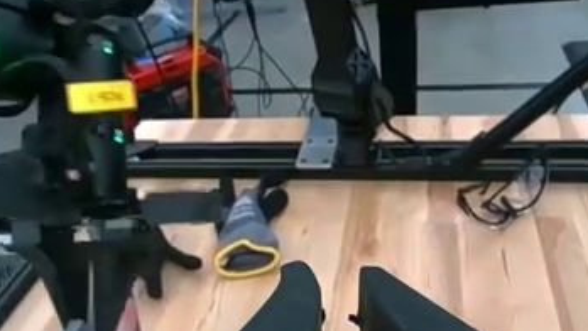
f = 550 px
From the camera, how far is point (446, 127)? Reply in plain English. Measured from the camera, point (446, 127) is 34.0 inches away.
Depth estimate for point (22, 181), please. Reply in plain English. The picture puts point (22, 181) at a depth of 13.1 inches.
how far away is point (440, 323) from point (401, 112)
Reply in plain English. The vector from point (401, 112) to point (440, 323) has a length of 49.3 inches.
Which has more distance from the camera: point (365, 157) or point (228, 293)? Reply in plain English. Depth comparison of point (228, 293) and point (365, 157): the farther is point (365, 157).
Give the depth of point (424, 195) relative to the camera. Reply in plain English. In camera coordinates, point (424, 195) has a depth of 28.7 inches.
